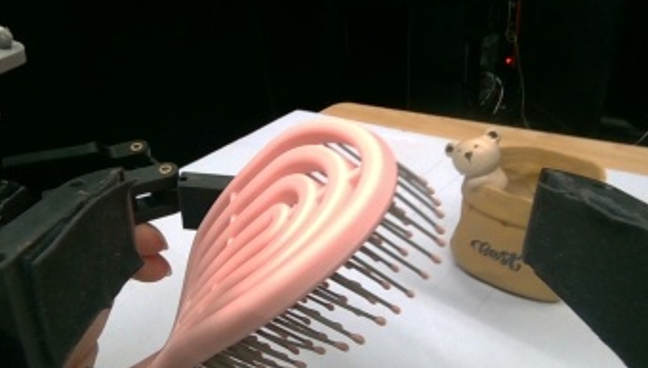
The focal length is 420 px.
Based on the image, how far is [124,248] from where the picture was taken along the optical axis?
8.4 cm

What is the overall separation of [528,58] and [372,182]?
2.052 m

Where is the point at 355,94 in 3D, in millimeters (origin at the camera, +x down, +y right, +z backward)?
(-354, 121, -1638)

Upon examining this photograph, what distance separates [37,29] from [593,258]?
3.779ft

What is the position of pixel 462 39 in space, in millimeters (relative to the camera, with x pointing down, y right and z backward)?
(-545, 516, -1574)

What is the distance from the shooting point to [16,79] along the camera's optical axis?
2.950 ft

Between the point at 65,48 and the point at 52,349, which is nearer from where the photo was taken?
the point at 52,349

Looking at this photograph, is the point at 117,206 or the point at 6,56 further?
the point at 6,56

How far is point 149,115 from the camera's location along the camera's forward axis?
1161 mm

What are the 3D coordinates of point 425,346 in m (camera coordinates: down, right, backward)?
(0.097, 0.061, -0.256)

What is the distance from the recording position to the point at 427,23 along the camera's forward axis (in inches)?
56.25

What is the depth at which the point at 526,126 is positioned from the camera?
6.324 feet

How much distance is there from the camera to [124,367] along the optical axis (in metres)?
0.267

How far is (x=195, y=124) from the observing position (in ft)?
4.212

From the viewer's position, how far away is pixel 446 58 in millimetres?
1550

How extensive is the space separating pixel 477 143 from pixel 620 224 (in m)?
0.188

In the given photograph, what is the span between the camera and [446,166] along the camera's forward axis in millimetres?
442

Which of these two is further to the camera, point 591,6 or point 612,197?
point 591,6

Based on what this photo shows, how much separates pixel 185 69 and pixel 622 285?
1278 mm

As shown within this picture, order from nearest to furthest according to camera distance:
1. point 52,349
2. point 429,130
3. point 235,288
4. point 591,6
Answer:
point 52,349, point 235,288, point 429,130, point 591,6

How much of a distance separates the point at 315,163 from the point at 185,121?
4.046 feet

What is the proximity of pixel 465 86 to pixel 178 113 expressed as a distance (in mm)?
1166

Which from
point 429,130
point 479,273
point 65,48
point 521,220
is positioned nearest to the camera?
point 521,220
